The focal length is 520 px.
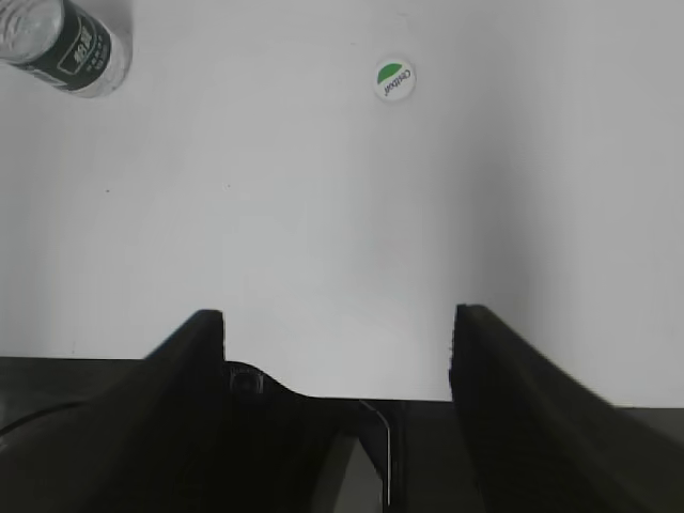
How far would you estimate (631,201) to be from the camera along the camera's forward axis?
36.3 centimetres

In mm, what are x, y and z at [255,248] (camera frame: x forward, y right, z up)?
(395, -67, -9)

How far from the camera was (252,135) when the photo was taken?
39.9 centimetres

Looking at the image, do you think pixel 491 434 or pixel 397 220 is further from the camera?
pixel 397 220

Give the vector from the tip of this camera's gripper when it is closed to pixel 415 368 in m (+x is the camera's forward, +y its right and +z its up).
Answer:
(0.254, 0.052, -0.068)

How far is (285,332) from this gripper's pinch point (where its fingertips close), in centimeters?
27.5

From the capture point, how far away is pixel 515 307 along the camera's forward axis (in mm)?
369

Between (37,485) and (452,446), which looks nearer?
(37,485)

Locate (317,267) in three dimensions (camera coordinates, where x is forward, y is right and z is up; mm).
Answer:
(388, -20, -23)

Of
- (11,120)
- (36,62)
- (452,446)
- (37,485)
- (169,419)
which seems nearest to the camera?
(37,485)

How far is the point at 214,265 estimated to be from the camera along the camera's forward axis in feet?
1.307

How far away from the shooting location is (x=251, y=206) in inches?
15.62

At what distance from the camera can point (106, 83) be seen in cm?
39.9

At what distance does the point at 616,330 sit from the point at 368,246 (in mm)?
178

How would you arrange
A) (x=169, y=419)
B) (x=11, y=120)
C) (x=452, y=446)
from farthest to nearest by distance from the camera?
1. (x=11, y=120)
2. (x=452, y=446)
3. (x=169, y=419)

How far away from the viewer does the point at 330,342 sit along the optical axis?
0.384m

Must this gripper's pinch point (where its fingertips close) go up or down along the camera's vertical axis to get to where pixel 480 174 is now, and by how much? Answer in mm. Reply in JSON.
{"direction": "up", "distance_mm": 70}

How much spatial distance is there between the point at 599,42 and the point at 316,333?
28.7cm

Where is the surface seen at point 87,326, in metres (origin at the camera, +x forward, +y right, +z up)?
(0.409, -0.199, -0.069)

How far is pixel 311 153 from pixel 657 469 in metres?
0.348

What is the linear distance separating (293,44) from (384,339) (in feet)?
0.756

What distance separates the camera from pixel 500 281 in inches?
14.60

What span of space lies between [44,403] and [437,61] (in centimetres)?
40.8

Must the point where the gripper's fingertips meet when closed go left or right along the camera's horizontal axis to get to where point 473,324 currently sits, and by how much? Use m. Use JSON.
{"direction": "right", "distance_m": 0.027}

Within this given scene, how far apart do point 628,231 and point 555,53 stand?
13.4cm

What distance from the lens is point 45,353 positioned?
412 millimetres
